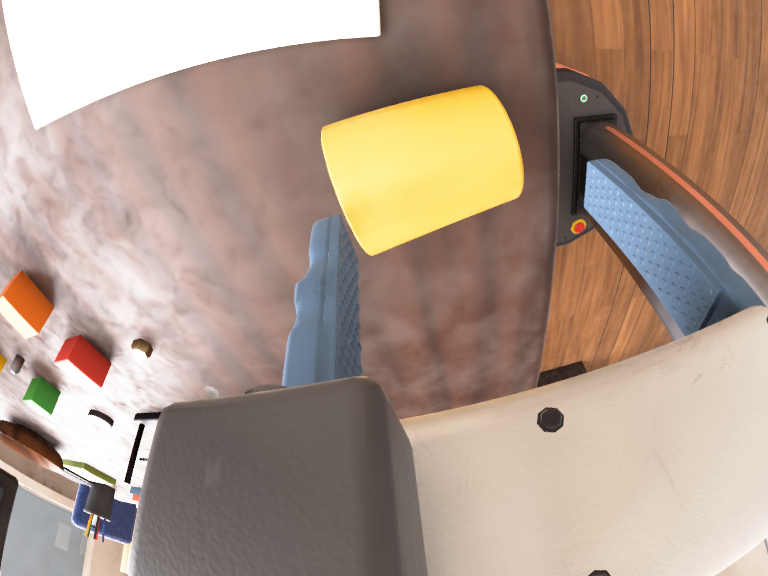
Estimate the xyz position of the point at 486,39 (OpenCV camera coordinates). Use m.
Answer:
(0.054, -0.130, 0.150)

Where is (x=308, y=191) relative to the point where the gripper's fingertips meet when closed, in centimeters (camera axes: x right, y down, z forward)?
(-3.4, -3.9, 7.5)

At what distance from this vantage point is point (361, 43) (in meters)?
0.151

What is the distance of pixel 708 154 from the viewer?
917 mm

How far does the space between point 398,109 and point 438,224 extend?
0.183 ft

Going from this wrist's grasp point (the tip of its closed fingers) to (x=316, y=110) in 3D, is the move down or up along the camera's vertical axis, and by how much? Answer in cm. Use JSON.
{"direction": "up", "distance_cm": 7.6}

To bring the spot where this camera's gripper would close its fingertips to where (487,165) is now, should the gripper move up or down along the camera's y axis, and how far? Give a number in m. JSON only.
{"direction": "up", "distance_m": 0.031}

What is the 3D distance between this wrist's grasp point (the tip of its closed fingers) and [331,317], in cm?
5.3

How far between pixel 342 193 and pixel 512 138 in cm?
7.5

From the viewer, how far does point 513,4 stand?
135 millimetres

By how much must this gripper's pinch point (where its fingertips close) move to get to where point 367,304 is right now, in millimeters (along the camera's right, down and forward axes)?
(-1, 33, 146)

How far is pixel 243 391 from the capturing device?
36.8 cm

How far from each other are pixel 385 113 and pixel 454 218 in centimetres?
5.7

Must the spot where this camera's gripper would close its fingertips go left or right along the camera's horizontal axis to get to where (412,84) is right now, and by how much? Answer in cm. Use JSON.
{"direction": "right", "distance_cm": 2.8}

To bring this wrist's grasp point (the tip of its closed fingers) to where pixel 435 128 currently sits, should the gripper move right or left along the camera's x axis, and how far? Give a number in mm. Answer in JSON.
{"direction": "right", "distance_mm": 34}

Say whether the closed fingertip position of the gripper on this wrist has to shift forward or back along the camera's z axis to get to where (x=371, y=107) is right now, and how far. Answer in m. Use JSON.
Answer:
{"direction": "forward", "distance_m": 0.041}

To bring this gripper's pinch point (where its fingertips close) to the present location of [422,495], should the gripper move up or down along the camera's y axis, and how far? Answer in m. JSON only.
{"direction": "down", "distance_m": 0.049}

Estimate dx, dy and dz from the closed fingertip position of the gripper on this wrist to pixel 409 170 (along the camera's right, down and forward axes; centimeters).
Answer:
(2.3, -2.7, 0.4)

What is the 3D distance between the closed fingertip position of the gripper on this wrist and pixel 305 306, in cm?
4.8

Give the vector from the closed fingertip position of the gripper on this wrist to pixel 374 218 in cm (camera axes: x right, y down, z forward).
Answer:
(0.8, -0.9, 1.3)
